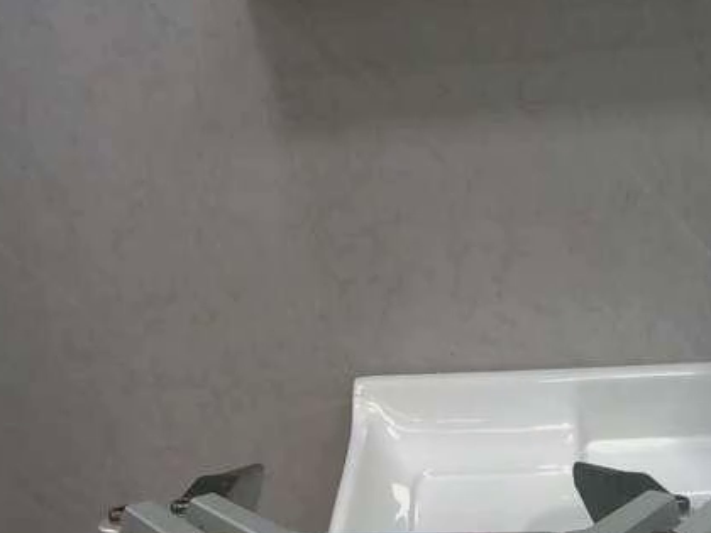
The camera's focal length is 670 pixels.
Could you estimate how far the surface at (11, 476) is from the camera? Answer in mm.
720 mm

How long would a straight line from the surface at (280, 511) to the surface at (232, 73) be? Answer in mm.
444 mm

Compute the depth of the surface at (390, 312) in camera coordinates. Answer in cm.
64.6 cm

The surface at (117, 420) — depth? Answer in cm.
69.5 cm

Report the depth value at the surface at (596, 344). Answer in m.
0.635 m

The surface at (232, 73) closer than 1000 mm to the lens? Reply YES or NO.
YES

